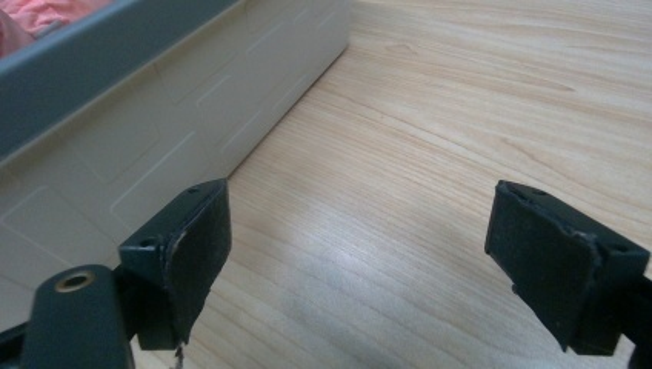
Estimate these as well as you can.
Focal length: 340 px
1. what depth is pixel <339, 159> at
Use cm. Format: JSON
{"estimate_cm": 16.6}
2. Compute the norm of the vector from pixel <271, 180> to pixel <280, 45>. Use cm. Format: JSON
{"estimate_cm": 6.3}
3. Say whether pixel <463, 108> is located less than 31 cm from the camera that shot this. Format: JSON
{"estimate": true}
